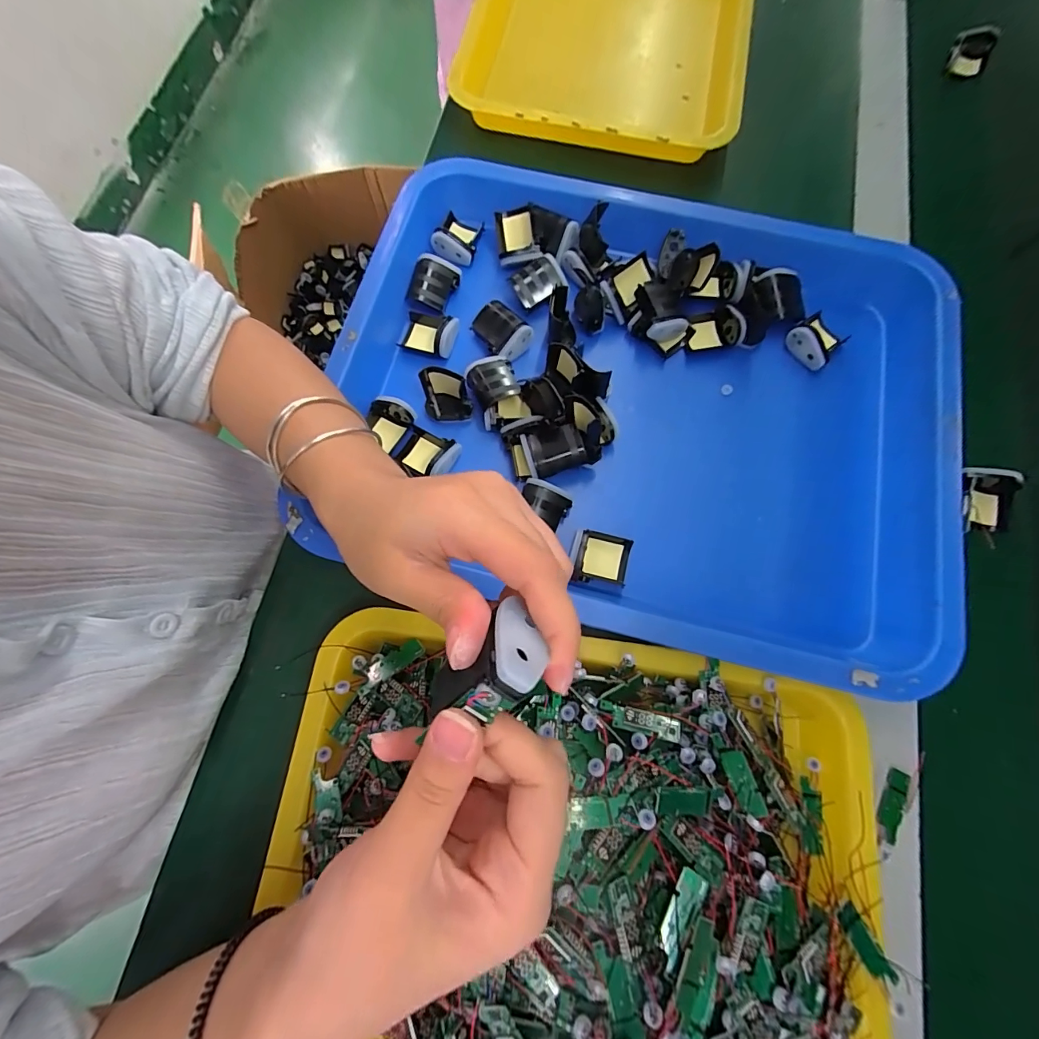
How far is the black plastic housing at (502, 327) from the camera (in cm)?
34.4
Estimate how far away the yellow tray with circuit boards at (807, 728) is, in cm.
22.7
